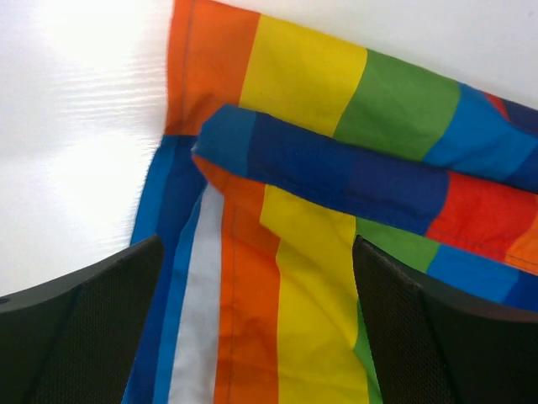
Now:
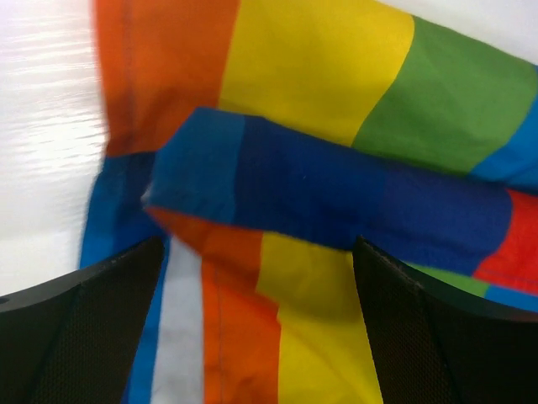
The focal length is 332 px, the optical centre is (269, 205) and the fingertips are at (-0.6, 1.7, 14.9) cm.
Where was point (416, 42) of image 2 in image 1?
[369, 66]
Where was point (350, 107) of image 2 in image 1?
[328, 109]
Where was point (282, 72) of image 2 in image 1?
[284, 85]
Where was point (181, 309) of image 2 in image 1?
[205, 259]
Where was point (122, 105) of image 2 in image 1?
[177, 103]
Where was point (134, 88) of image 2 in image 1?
[186, 93]
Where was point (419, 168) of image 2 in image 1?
[381, 153]
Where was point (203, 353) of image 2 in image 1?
[220, 296]
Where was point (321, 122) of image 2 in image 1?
[311, 120]
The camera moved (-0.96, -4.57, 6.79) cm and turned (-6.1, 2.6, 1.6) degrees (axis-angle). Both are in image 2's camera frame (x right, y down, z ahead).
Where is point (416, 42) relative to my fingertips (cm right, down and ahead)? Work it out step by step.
Same point in image 1: (369, 66)
Lens distortion: small
Without the rotation = (369, 66) rotated by (6.1, -2.6, -1.6) degrees = (353, 22)
Parallax in x = 353 - 416 = -63 px
Pixels from centre = 353 - 269 = 84 px
Depth = (focal length · move right - pixels from centre · move ahead) / parallax = (332 · (-0.96) - 84 · 6.79) / (-63) = (-318.72 - 570.36) / (-63) = -889.08 / (-63) = 14.1 cm
Right of the camera ≈ 6.4 cm
Down from the camera ≈ -7.0 cm
Offset = (right, down, depth) - fingertips = (6.4, -7.0, 14.1) - (-0.6, 1.7, 14.9) = (7.0, -8.7, -0.8) cm
Would closing now pinch that exact spot? no
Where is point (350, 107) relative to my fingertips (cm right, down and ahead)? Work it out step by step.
Same point in image 1: (328, 109)
Lens distortion: small
Without the rotation = (328, 109) rotated by (6.1, -2.6, -1.6) degrees = (311, 69)
Parallax in x = 311 - 350 = -39 px
Pixels from centre = 311 - 269 = 42 px
Depth = (focal length · move right - pixels from centre · move ahead) / parallax = (332 · (-0.96) - 42 · 6.79) / (-39) = (-318.72 - 285.18) / (-39) = -603.9 / (-39) = 15.5 cm
Right of the camera = (x - centre x) · depth / focal length = (350 - 269) · 15.5 / 332 = 3.8 cm
Down from the camera = (y - centre y) · depth / focal length = (107 - 205) · 15.5 / 332 = -4.6 cm
Offset = (right, down, depth) - fingertips = (3.8, -4.6, 15.5) - (-0.6, 1.7, 14.9) = (4.4, -6.3, 0.6) cm
Would closing now pinch that exact spot? no
